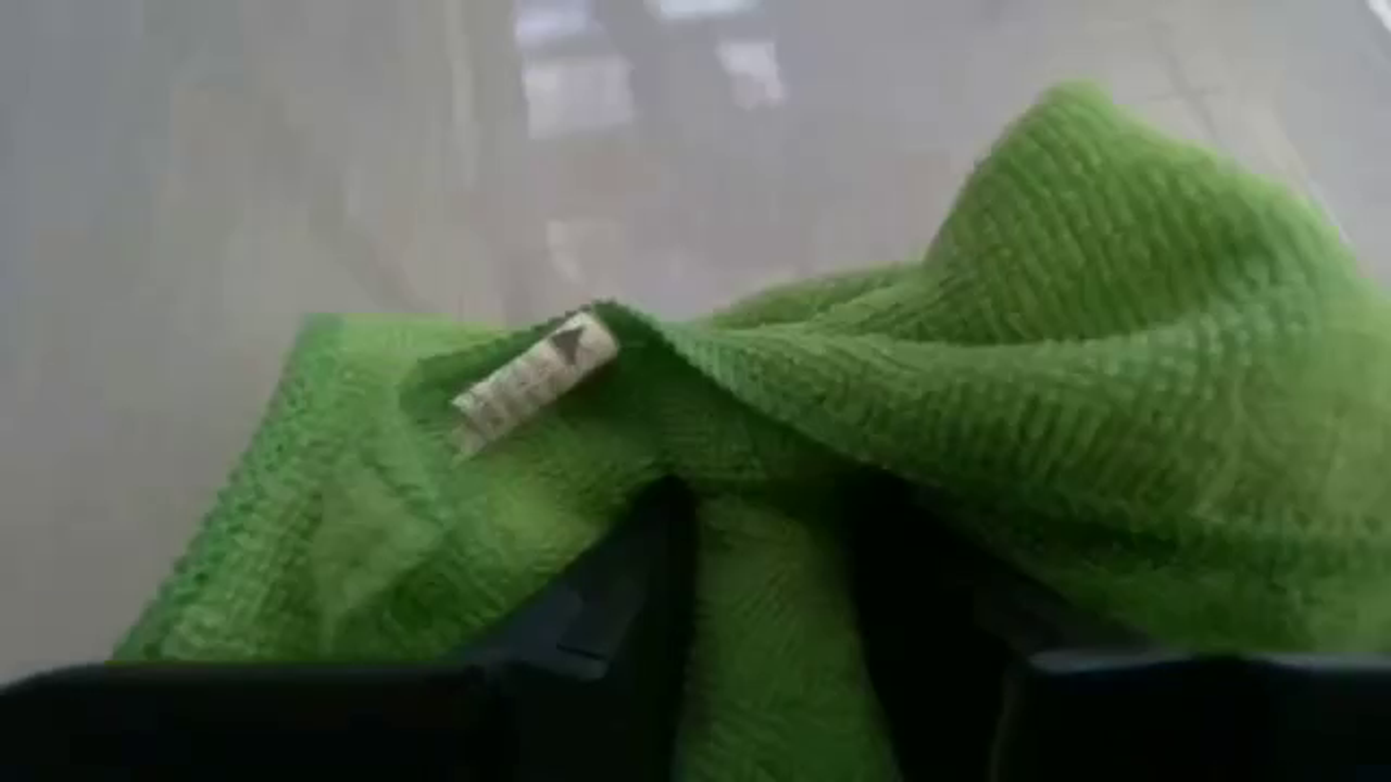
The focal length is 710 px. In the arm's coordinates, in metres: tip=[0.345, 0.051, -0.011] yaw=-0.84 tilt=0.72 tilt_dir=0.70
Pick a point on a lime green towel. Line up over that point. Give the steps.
Lime green towel: at (766, 570)
Going straight down, the gripper lands at: (777, 515)
Error right in the picture ≈ -0.003 m
Error up in the picture ≈ -0.009 m
Picture right, in the arm's axes = (cos(yaw), sin(yaw)) = (cos(-0.84), sin(-0.84)) = (0.667, -0.745)
Picture up, in the arm's axes = (-sin(yaw), cos(yaw)) = (0.745, 0.667)
Move = error right * picture right + error up * picture up = -0.003 * (0.667, -0.745) + (-0.009) * (0.745, 0.667) = (-0.009, -0.004) m
Goal = tip + move = (0.345, 0.051) + (-0.009, -0.004) = (0.336, 0.047) m
Length of the move = sqrt((-0.009)^2 + (-0.004)^2) = 0.010 m
Lined up already (within 0.02 m)? 0.010 < 0.02, so yes
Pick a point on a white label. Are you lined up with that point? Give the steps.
White label: at (533, 376)
Going straight down, the gripper lands at: (777, 515)
Error right in the picture ≈ -0.035 m
Error up in the picture ≈ 0.015 m
Picture right, in the arm's axes = (cos(yaw), sin(yaw)) = (cos(-0.84), sin(-0.84)) = (0.667, -0.745)
Picture up, in the arm's axes = (-sin(yaw), cos(yaw)) = (0.745, 0.667)
Move = error right * picture right + error up * picture up = -0.035 * (0.667, -0.745) + 0.015 * (0.745, 0.667) = (-0.012, 0.036) m
Goal = tip + move = (0.345, 0.051) + (-0.012, 0.036) = (0.333, 0.087) m
Length of the move = sqrt((-0.012)^2 + 0.036^2) = 0.038 m
Lined up (within 0.02 m)? 0.038 >= 0.02, so no
